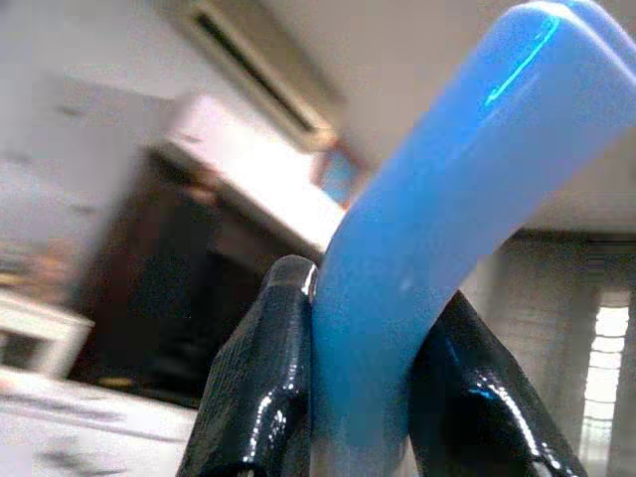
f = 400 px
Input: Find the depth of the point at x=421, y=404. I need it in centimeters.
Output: 6.4
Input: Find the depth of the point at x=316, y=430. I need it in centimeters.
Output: 7.1
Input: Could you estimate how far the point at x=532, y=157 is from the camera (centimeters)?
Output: 6.0
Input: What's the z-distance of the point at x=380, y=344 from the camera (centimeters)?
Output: 6.5
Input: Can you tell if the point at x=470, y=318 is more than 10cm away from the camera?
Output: Nope.
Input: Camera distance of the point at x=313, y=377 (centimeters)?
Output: 7.0
